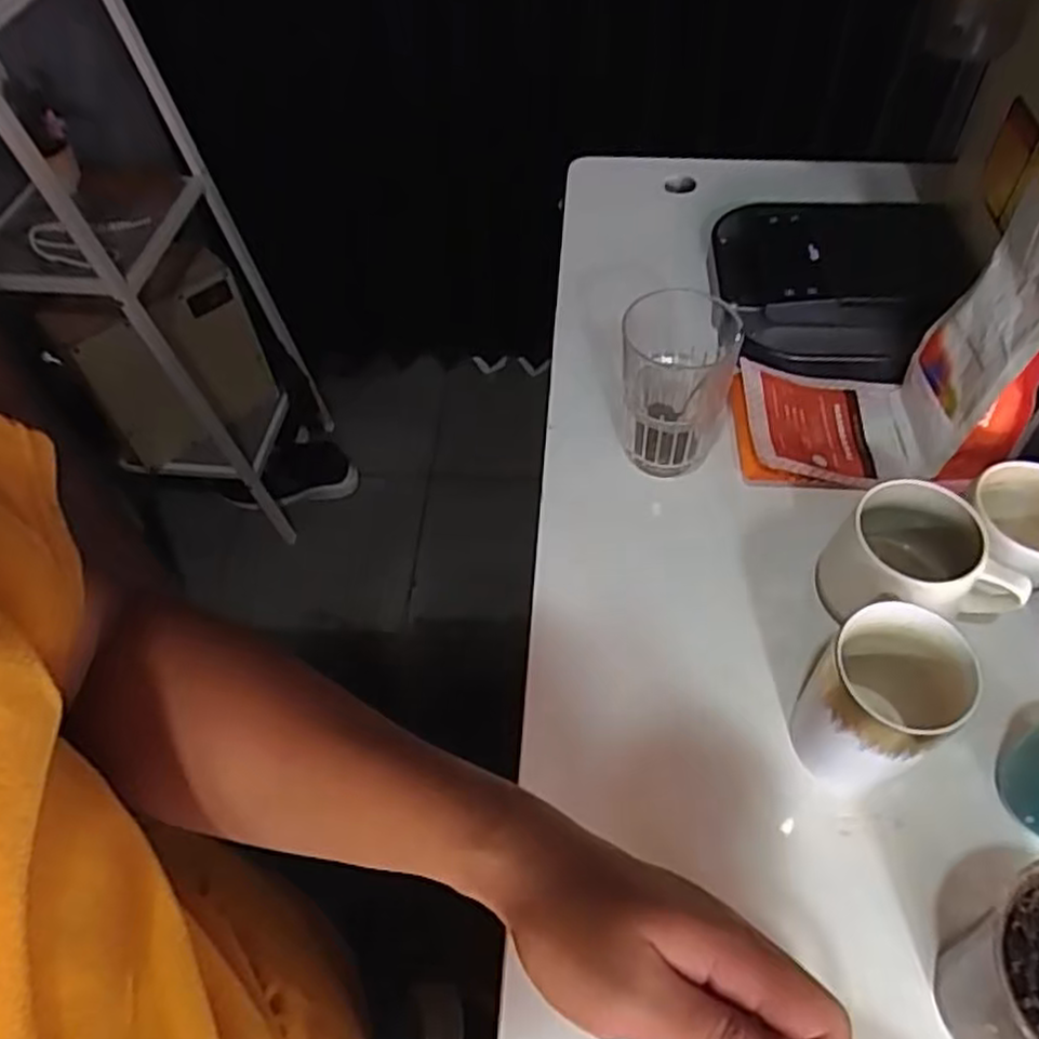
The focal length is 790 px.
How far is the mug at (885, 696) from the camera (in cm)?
43.1
